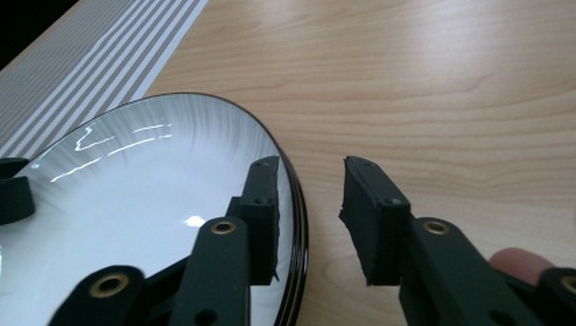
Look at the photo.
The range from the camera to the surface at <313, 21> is 26.5 cm.
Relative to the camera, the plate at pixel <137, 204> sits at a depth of 17.4 cm.
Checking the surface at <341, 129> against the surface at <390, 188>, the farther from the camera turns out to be the surface at <341, 129>.
